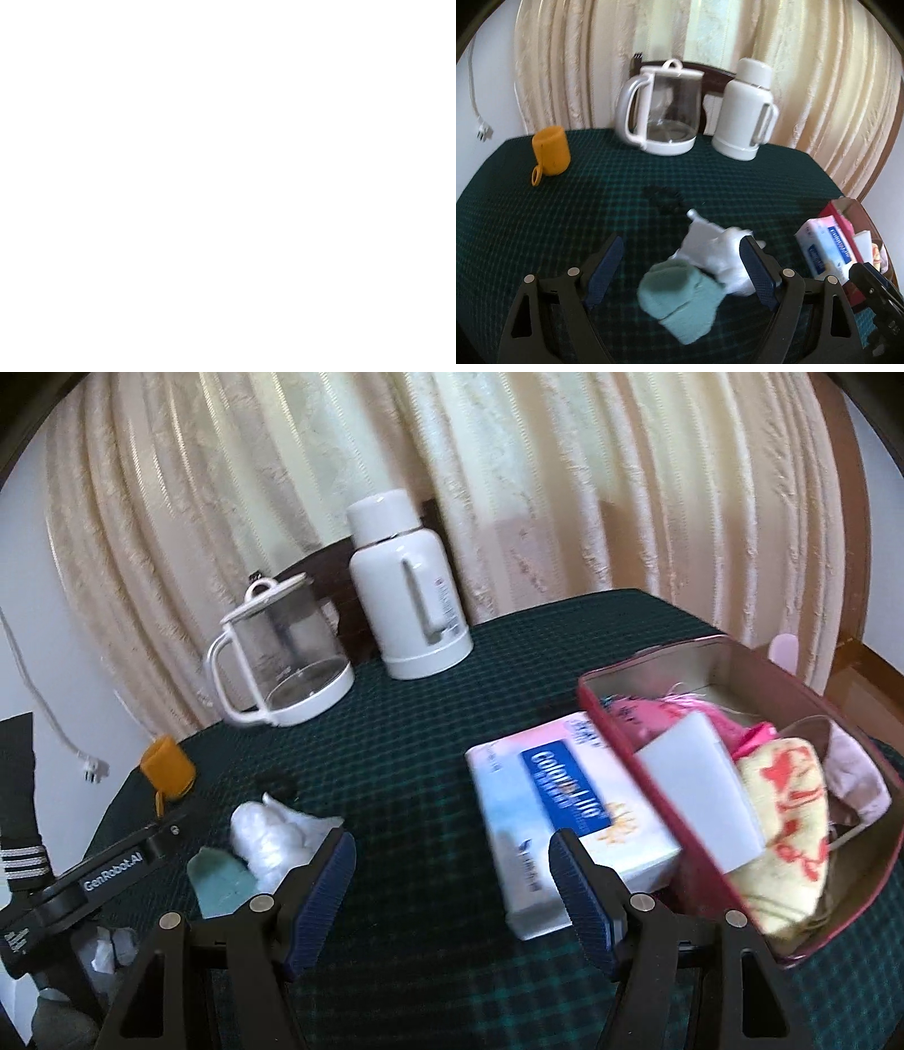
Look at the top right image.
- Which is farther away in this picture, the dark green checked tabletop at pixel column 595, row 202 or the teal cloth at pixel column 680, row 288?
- The dark green checked tabletop.
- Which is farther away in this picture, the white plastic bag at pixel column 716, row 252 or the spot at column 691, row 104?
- The spot at column 691, row 104.
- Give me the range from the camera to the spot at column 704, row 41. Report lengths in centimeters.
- 41.7 cm.
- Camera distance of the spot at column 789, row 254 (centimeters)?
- 21.6 cm.
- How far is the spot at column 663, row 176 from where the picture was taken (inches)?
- 12.2 in.
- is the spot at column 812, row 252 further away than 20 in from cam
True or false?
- False.
